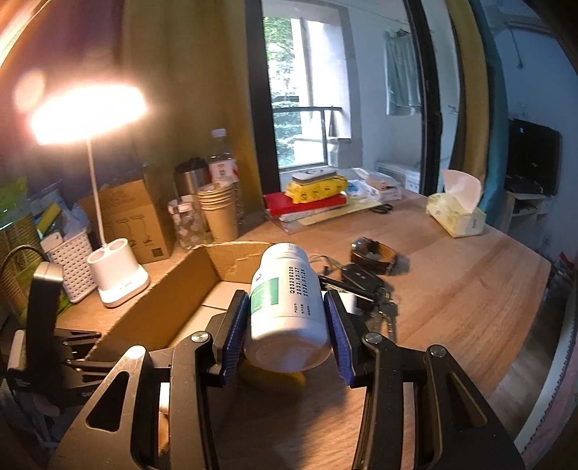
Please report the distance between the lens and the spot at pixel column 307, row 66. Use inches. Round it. 87 inches
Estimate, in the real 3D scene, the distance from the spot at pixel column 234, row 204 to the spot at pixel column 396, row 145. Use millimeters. 2380 millimeters
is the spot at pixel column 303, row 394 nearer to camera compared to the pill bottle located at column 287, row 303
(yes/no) no
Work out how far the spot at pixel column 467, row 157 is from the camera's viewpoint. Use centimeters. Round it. 74 centimeters
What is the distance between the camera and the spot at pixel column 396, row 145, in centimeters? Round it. 215 centimeters
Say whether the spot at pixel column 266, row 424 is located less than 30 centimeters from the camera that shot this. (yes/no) yes
